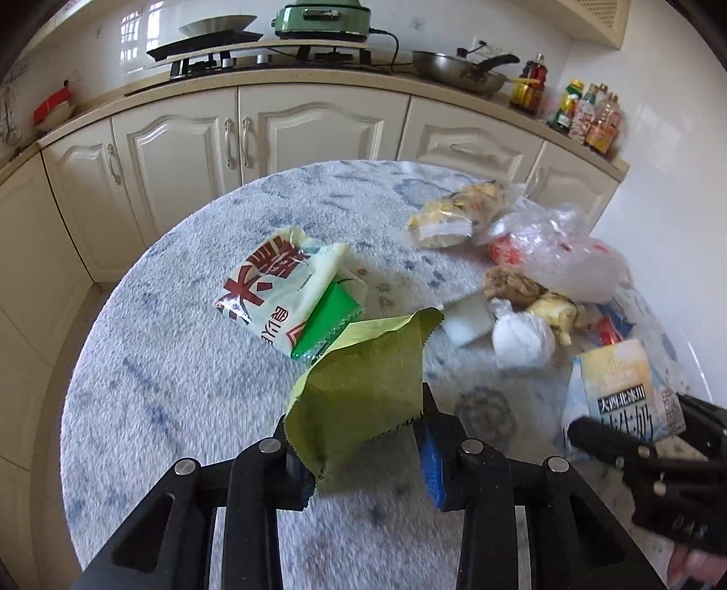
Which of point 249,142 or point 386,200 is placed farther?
point 249,142

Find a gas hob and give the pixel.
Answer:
(204, 38)

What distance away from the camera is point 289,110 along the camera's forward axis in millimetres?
565

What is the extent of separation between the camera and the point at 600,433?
95mm

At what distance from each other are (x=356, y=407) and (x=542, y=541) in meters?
0.067

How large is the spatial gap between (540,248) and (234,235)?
209mm

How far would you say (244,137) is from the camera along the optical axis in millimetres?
597

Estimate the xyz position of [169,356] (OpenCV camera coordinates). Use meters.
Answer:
(-0.100, 0.029, 0.126)

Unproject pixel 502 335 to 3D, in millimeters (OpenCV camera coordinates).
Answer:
(74, 21, 144)

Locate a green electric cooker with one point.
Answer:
(323,16)

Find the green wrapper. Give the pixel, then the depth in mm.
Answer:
(361,391), 85 mm

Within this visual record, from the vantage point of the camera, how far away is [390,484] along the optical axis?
0.103m

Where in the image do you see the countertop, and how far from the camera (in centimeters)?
(319,76), 50.9 centimeters

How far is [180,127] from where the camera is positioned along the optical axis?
0.539m

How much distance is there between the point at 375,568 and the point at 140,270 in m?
0.219

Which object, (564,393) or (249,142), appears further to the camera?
(249,142)

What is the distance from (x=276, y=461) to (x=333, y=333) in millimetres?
69

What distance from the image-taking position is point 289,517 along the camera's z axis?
0.087 metres

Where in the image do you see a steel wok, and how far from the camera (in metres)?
[454,74], 0.644 metres

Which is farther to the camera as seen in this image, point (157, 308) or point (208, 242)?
point (208, 242)

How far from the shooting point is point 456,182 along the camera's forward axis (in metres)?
0.314

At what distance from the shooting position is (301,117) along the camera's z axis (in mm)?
581
